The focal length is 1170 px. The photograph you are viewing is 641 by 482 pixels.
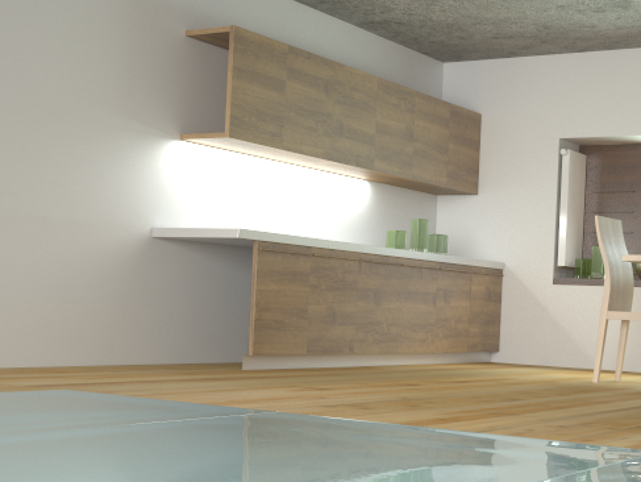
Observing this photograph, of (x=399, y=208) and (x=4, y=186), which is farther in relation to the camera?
(x=399, y=208)

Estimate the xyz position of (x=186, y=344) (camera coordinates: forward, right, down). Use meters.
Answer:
(7.21, -0.81, 0.63)

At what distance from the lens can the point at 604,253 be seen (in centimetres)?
693

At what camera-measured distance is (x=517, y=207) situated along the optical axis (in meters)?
9.22

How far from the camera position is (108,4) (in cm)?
670

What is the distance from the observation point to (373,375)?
6690mm

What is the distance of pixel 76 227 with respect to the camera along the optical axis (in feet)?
21.4

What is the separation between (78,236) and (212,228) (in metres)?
0.73

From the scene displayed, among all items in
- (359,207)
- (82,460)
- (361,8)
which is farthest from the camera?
(359,207)

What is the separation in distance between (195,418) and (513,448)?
1119mm

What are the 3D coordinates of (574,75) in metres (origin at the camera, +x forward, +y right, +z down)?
(9.01, 1.98, -1.29)

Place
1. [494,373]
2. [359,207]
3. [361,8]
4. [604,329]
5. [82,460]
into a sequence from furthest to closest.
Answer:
[359,207]
[361,8]
[494,373]
[604,329]
[82,460]

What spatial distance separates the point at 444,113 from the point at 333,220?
1.30 metres

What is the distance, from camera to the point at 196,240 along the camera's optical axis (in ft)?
23.3

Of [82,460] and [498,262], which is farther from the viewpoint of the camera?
[498,262]

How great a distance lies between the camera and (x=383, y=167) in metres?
8.29

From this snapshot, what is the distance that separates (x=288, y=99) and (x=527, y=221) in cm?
263

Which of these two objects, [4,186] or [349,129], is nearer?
[4,186]

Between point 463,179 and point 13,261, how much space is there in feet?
13.5

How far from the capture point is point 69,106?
6.47 metres

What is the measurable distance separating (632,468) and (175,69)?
4.76 meters

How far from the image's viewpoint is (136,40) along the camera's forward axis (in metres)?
6.87

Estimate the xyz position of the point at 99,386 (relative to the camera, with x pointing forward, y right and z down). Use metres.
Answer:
(5.11, -0.94, 0.63)
